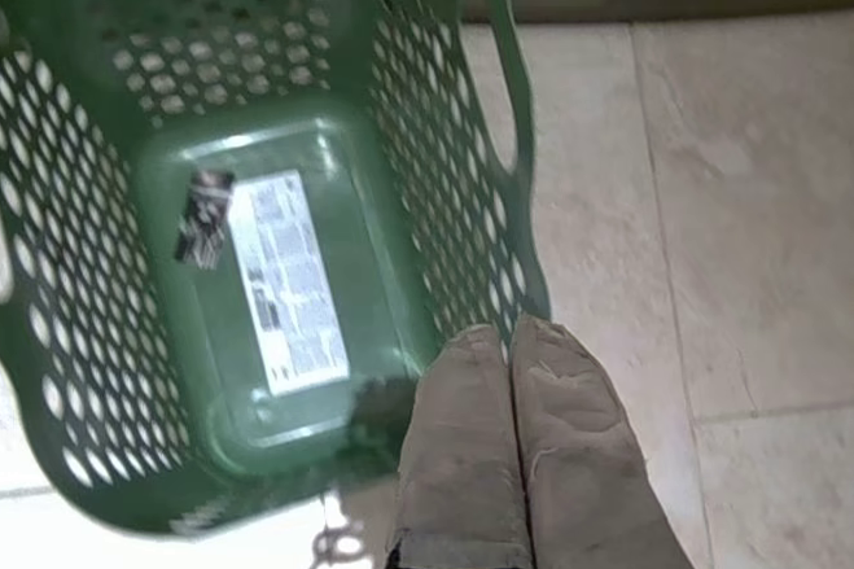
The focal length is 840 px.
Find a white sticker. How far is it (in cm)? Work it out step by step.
Location: (270, 220)
Opposite edges: (258, 177), (311, 386)
Span in the image = sqrt((311 - 258)^2 + (386 - 177)^2) = 216 px
True span: about 19.5 cm
Distance = focal length * true span / span in the image = 840 * 19.5 / 216 = 75.8 cm
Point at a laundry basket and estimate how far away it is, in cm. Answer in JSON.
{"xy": [178, 46], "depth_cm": 64.3}
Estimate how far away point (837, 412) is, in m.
0.771
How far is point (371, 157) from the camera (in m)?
0.739
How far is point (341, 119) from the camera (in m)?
0.747
